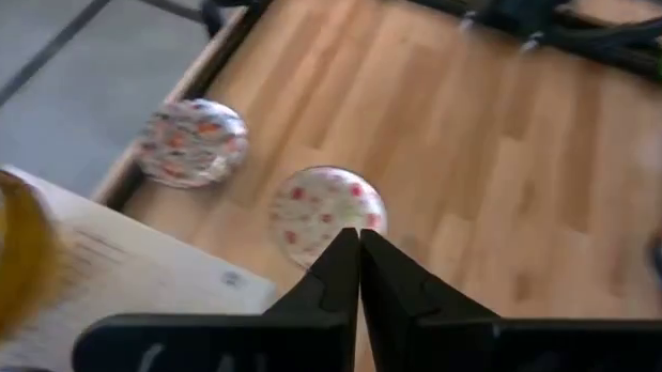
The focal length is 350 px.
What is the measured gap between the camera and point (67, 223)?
0.818ft

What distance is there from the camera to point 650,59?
1.774 ft

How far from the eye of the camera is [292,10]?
57.1 cm

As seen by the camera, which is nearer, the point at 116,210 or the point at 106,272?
the point at 106,272

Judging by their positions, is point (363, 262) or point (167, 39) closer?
point (363, 262)

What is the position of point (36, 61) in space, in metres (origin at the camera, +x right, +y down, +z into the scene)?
(-1.339, -0.567, 1.565)

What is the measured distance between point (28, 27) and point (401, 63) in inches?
78.39

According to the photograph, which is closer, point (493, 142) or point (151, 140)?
point (151, 140)

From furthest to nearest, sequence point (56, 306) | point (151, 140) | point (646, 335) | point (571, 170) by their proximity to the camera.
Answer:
point (571, 170)
point (151, 140)
point (56, 306)
point (646, 335)

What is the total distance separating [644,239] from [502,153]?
20.2 cm

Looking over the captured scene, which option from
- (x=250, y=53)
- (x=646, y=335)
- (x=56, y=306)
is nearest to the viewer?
(x=646, y=335)

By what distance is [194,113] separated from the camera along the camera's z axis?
43.1cm

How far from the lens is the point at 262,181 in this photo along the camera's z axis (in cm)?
44.2

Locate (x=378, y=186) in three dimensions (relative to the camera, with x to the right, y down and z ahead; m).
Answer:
(0.061, 0.001, 0.447)

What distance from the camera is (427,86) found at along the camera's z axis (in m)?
0.520

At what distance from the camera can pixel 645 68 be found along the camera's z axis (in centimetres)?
54.2

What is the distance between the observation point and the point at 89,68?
156.0 cm

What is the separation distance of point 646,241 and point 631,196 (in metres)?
0.062

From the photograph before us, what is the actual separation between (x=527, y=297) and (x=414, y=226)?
0.152 m

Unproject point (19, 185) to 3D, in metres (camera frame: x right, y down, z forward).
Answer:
(-0.174, 0.000, 0.192)

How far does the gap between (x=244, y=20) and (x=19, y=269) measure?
47.1 cm

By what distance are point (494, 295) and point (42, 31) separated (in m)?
2.176

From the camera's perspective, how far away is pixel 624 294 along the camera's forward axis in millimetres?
405
